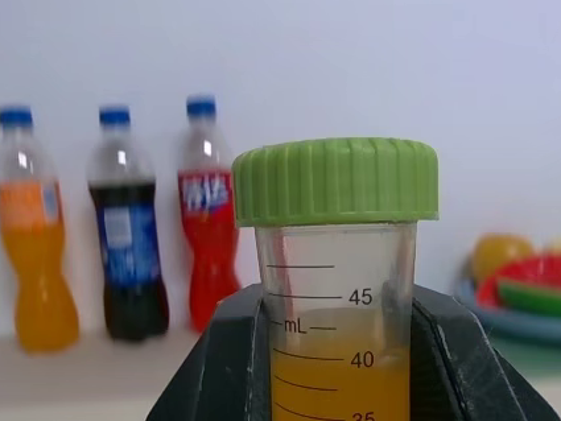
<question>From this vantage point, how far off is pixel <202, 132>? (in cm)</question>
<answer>54.8 cm</answer>
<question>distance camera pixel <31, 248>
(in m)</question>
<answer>0.522 m</answer>
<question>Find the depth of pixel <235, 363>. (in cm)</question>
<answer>7.0 cm</answer>
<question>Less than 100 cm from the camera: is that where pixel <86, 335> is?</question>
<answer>yes</answer>
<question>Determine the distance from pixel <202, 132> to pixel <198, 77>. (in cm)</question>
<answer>6.1 cm</answer>
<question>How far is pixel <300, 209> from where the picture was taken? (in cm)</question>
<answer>7.6 cm</answer>
